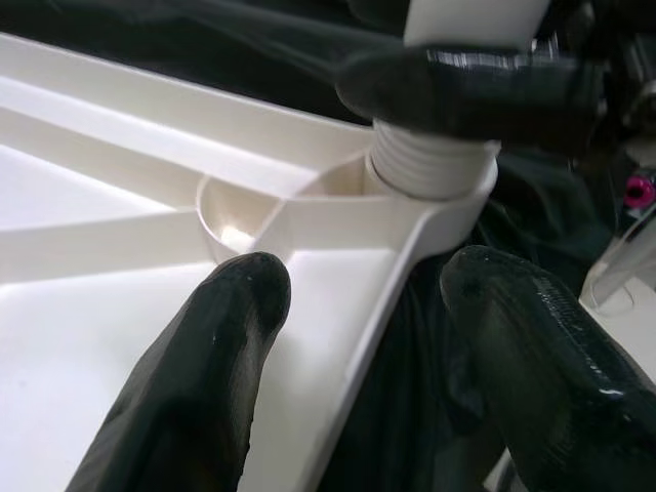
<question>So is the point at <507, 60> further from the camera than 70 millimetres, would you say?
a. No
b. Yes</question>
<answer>b</answer>
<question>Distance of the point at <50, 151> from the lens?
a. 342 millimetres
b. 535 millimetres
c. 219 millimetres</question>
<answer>c</answer>
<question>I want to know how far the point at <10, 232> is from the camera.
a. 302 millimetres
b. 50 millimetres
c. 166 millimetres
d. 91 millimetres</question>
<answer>c</answer>
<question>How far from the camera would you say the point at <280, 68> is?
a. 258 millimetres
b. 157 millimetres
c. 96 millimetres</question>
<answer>a</answer>
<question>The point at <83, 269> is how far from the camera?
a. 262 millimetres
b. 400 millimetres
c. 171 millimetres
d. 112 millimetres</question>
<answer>c</answer>
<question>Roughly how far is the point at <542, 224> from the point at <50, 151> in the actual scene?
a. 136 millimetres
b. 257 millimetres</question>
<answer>b</answer>
